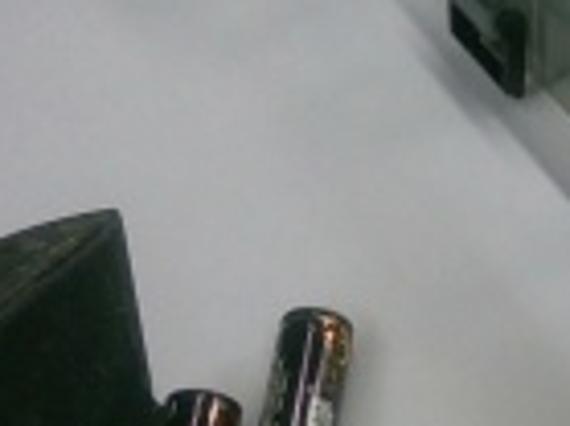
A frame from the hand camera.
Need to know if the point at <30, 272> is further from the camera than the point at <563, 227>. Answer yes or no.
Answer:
No.
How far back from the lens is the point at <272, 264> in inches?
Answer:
~7.7 in.
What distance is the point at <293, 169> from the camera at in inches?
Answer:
~8.3 in.
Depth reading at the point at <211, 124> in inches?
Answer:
~8.8 in.
